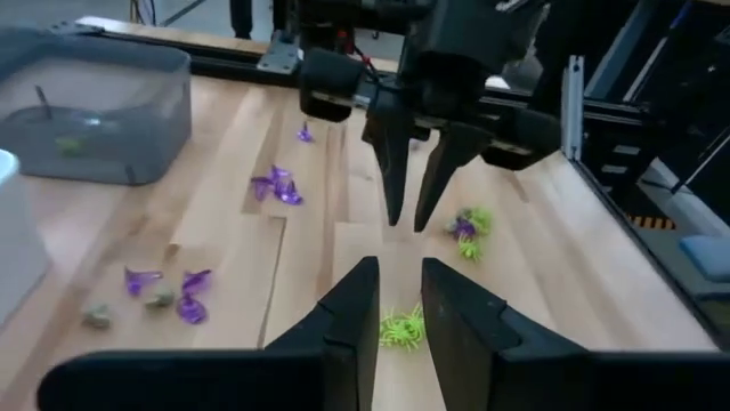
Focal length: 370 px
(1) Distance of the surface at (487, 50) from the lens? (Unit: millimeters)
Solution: 208
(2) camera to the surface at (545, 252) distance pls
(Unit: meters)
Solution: 0.355
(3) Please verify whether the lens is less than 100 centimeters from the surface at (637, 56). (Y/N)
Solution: N.
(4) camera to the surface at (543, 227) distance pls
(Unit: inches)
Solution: 15.1
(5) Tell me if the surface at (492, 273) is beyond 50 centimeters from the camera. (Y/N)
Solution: N.
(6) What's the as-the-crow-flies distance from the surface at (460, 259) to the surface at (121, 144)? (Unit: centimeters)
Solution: 30.7
